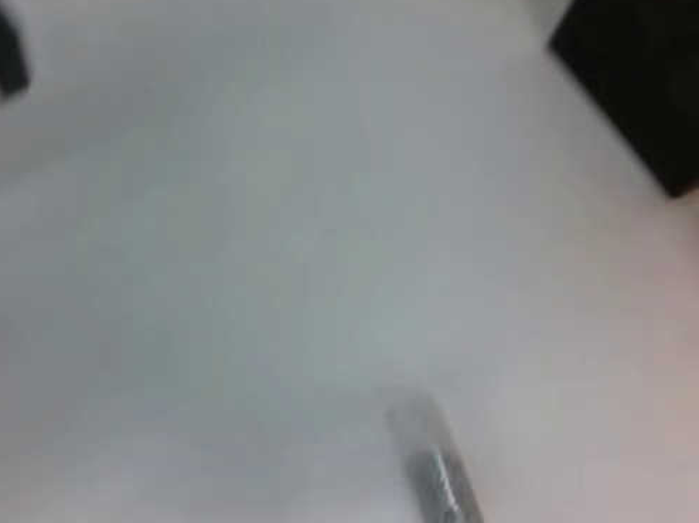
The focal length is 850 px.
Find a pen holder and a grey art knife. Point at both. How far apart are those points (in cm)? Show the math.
Pen holder: at (643, 72), depth ≈ 27.0 cm
Grey art knife: at (445, 495), depth ≈ 25.0 cm
Difference across the image ≈ 14.3 cm
Depth difference = 27.0 − 25.0 = 2.0 cm
Straight-line distance = √(difference across the image² + depth difference²) = √(14.3² + 2.0²) = 14.4 cm
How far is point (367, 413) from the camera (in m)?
0.259
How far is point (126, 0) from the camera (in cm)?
31.6
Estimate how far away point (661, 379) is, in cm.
26.6
